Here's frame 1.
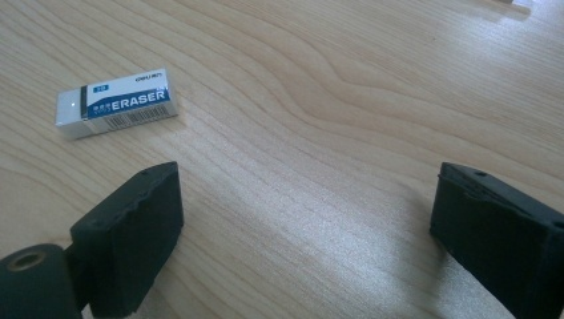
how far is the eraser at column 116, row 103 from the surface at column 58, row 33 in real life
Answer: That's roughly 2.9 in.
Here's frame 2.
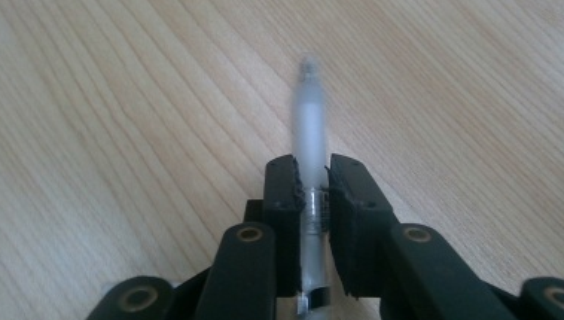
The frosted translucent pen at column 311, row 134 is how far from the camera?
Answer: I'd estimate 4.1 in.
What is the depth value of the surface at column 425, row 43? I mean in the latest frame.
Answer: About 5.2 in.
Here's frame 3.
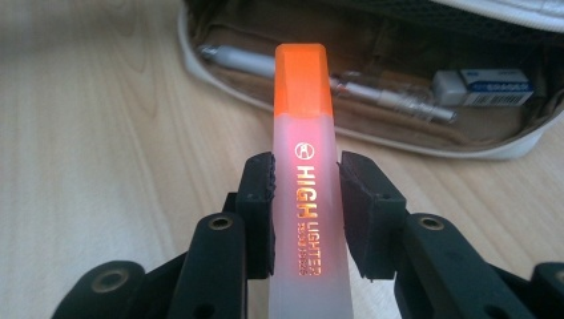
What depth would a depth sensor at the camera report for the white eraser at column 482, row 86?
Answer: The depth is 5.9 in.
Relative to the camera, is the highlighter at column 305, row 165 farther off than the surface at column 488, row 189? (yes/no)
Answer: no
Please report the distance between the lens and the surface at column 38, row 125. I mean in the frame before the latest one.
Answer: Roughly 4.9 in.
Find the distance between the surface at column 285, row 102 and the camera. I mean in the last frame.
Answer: 3.9 in or so.
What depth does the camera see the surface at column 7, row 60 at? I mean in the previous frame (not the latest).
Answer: The depth is 5.3 in.
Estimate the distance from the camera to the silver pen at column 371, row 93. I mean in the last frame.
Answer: 6.3 in, roughly.
